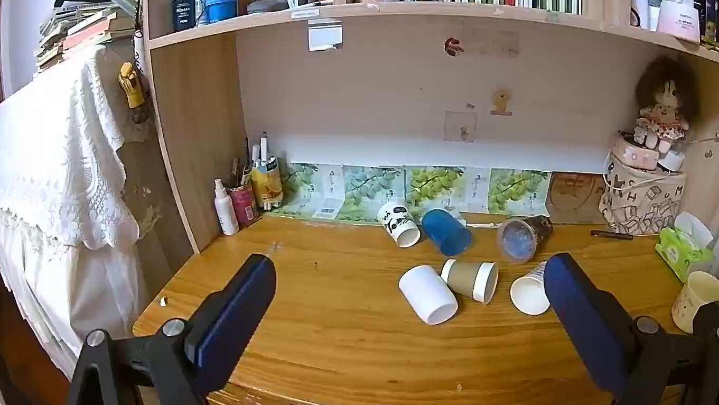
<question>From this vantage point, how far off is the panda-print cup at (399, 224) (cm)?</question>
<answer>Its depth is about 63.5 cm.</answer>
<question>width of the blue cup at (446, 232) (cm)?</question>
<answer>I'd say 6.7 cm.</answer>
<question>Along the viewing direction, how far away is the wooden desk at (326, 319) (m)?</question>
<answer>0.465 m or so.</answer>
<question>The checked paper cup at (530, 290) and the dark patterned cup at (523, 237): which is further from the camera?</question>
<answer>The dark patterned cup is farther.</answer>
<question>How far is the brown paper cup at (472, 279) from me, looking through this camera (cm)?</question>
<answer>Approximately 48.1 cm.</answer>
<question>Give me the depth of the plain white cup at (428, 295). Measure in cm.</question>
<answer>Close to 45.7 cm.</answer>
